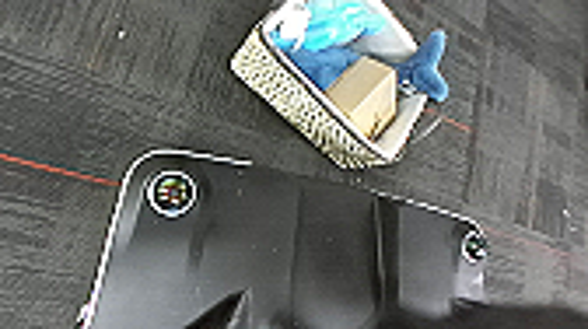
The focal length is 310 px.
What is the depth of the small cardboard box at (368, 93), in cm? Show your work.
Actual size ≈ 12.9 cm
Opposite edges: (347, 116), (391, 71)
Apparent size = √((391 - 347)² + (116 - 71)²) = 63 px
Depth = focal length · actual size / apparent size = 310 · 12.9 / 63 = 63.5 cm
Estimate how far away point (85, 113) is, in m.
0.584
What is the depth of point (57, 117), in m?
0.565
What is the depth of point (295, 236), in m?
0.453
